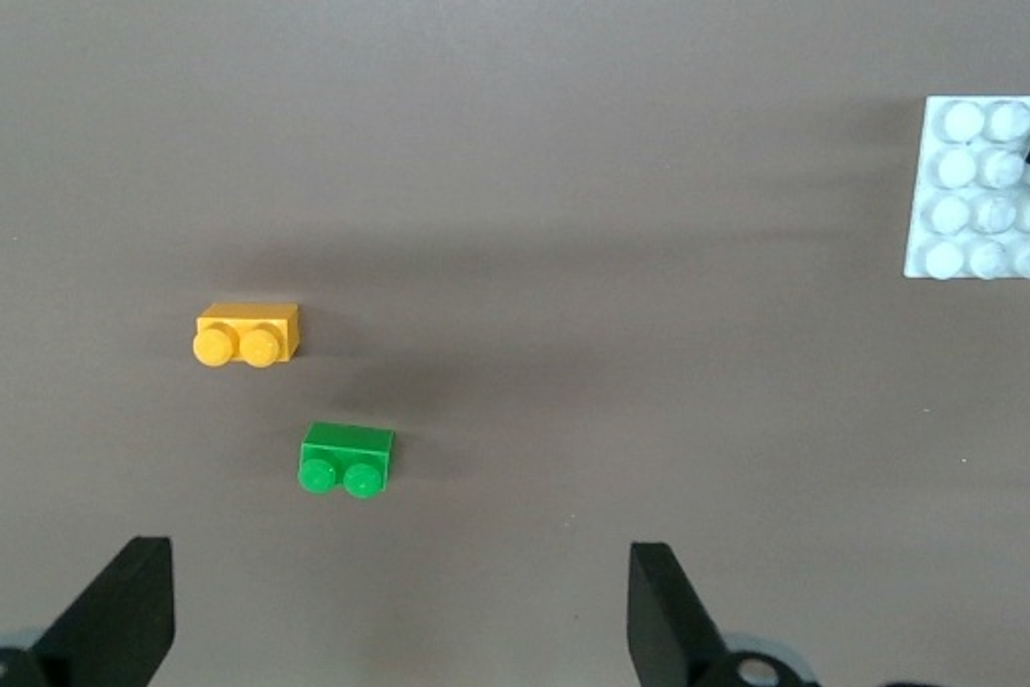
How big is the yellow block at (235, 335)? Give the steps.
Real size: about 6.8 cm
Edges: (196, 335), (298, 335)
Size in the image = 298 - 196 = 102 px
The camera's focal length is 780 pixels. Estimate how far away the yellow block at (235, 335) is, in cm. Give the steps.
Distance from the camera = focal length * real size / size in the image = 780 * 6.8 / 102 = 52.0 cm
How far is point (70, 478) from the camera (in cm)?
61.0
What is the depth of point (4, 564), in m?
0.635
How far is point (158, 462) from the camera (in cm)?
60.5
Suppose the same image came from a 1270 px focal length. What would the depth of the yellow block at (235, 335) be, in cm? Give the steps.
Distance from the camera = focal length * real size / size in the image = 1270 * 6.8 / 102 = 84.7 cm
